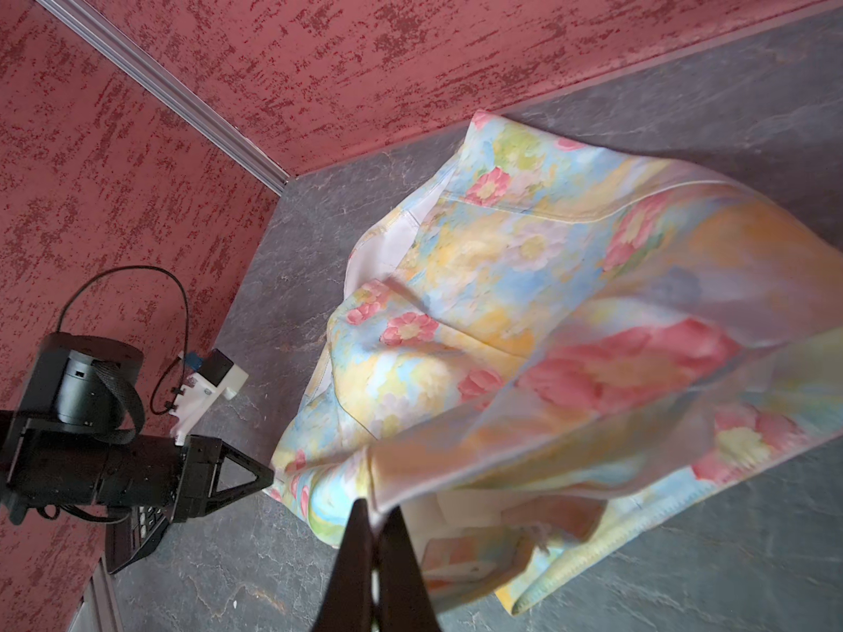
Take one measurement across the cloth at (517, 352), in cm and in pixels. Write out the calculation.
Real span ≈ 36.2 cm
Endpoints: (351, 254), (735, 482)
Apparent span = sqrt((735 - 351)^2 + (482 - 254)^2) = 447 px
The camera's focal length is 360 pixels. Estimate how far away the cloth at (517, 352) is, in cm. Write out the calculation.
Depth = focal length * real span / apparent span = 360 * 36.2 / 447 = 29.2 cm
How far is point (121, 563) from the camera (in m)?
0.50
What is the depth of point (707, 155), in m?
0.25
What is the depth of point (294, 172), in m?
0.77
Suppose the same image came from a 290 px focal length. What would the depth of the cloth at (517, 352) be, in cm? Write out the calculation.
Depth = focal length * real span / apparent span = 290 * 36.2 / 447 = 23.5 cm
